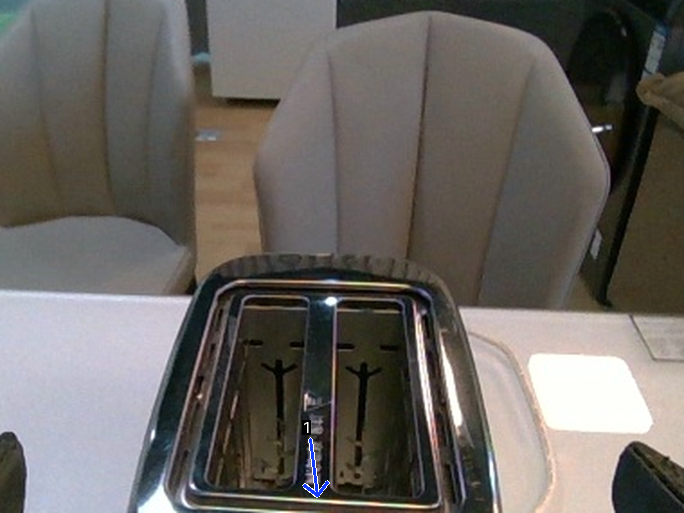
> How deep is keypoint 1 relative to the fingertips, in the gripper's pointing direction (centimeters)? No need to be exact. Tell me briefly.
About 13 centimetres, forward only.
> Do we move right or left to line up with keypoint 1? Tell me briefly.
Looks like right.
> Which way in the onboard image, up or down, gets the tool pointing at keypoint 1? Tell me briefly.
Direction: down.
